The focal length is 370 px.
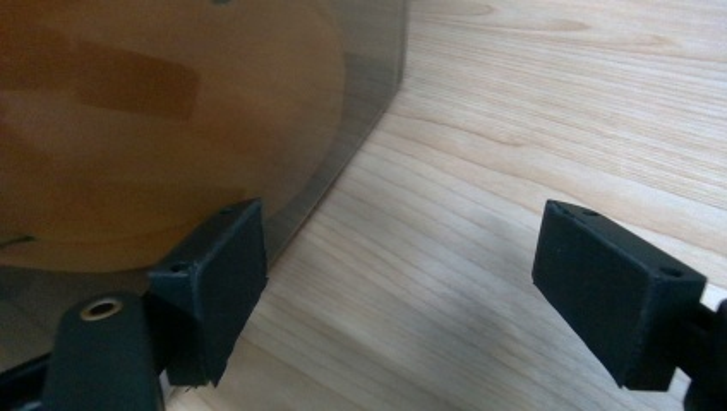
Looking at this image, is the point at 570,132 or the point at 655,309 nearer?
the point at 655,309

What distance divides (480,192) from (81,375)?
0.419ft

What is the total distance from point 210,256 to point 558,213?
7.7cm

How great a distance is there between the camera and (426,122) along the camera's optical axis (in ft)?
0.549

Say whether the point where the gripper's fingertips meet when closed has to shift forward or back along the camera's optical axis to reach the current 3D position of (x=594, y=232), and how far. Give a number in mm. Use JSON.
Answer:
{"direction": "back", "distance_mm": 36}

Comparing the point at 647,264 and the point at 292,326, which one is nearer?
the point at 647,264

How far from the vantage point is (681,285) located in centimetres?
6.1

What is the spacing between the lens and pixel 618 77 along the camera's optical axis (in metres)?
0.168

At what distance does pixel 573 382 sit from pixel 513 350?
0.017 meters

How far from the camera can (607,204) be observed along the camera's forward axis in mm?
133

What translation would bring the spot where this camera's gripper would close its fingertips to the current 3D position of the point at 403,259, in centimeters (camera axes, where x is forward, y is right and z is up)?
(1.8, 0.5, -1.2)

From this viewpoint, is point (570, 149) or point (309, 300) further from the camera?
point (570, 149)

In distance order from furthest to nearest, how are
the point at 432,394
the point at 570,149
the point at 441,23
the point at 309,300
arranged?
1. the point at 441,23
2. the point at 570,149
3. the point at 309,300
4. the point at 432,394

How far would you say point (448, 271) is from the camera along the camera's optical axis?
126 millimetres

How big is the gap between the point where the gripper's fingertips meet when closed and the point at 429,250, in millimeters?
26

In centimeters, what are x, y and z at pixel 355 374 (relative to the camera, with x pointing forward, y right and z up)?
(11.1, -0.2, -5.1)

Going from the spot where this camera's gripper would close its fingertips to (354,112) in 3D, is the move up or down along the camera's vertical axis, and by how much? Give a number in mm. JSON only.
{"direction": "up", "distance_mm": 42}

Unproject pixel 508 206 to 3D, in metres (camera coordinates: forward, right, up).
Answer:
(0.138, 0.054, 0.000)

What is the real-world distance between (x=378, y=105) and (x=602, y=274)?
112 millimetres

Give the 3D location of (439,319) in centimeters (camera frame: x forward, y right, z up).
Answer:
(11.7, 2.4, -3.6)

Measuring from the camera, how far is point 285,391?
0.111m

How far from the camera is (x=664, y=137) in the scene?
0.480 feet

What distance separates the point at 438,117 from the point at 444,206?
4.9 centimetres

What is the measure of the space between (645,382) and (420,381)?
0.186ft

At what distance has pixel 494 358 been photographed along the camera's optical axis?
10.9 cm

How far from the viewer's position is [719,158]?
13.8 cm

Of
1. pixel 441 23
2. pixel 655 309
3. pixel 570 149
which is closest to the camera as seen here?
pixel 655 309
